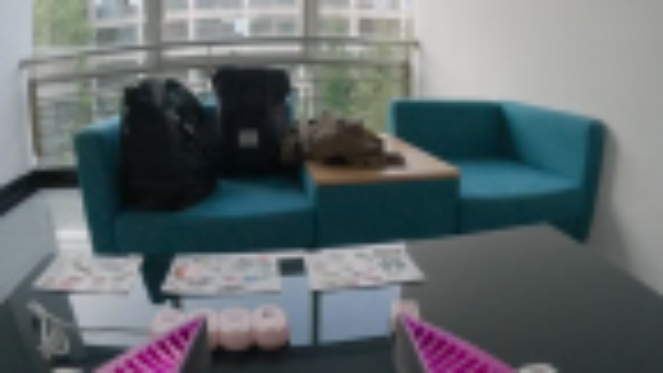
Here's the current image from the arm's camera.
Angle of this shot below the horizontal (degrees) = 17
